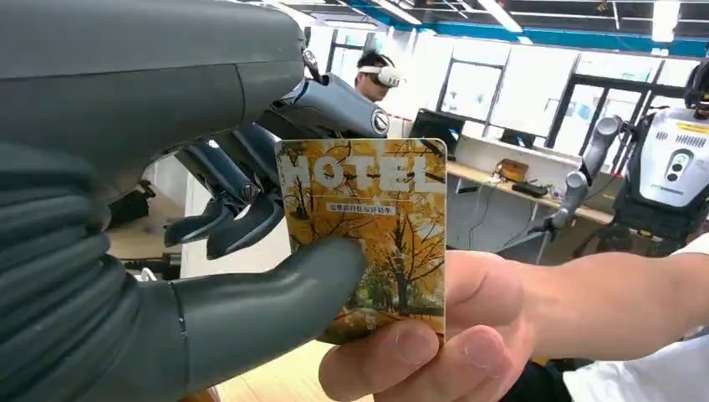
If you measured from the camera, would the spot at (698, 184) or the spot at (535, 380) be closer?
The spot at (535, 380)
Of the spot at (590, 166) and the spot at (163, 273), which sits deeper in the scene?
The spot at (590, 166)
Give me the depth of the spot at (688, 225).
1.38 m
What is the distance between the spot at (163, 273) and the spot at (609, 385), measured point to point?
0.83 m
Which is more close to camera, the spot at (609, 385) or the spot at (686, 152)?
The spot at (609, 385)
